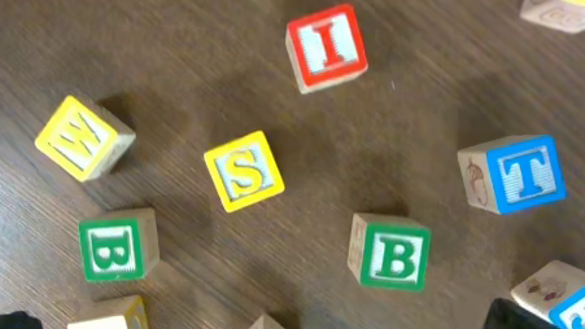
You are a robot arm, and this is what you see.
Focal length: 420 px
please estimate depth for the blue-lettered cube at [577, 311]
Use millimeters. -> 208 millimeters
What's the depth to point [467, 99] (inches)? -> 9.2 inches
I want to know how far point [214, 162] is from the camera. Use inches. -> 7.8 inches
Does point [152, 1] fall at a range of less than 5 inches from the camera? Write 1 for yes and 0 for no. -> 0
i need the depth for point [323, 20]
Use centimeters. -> 19.8 centimeters
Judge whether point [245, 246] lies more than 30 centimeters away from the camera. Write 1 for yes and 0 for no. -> 0
